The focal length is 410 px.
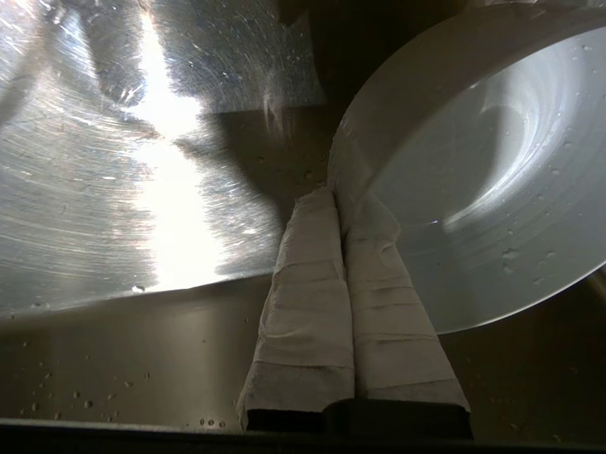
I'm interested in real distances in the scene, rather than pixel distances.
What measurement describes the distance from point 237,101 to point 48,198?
0.09 m

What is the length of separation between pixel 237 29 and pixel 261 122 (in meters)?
0.04

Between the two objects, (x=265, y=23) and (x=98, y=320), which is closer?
(x=265, y=23)

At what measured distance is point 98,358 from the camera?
22.1 cm

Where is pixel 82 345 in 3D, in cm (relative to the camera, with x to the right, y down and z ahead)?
(-12.1, 6.5, 21.9)

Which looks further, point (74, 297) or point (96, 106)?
point (74, 297)

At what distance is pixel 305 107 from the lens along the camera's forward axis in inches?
6.76

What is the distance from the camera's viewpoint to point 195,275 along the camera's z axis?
226 mm

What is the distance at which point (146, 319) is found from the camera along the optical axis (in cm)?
22.5

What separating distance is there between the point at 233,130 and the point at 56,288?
0.12m

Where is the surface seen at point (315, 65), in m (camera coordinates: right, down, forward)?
(0.005, -0.064, 0.161)

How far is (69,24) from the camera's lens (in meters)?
0.13

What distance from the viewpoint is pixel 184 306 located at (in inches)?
9.11

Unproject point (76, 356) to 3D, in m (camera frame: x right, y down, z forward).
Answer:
(-0.124, 0.071, 0.219)

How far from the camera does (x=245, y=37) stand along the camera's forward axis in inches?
5.85

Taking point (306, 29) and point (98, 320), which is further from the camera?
point (98, 320)

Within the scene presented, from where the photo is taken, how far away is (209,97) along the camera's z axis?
0.526 ft

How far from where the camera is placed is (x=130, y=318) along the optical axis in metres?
0.22

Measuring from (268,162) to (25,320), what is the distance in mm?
155

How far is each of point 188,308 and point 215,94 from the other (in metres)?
0.13

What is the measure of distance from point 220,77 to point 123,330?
5.83 inches
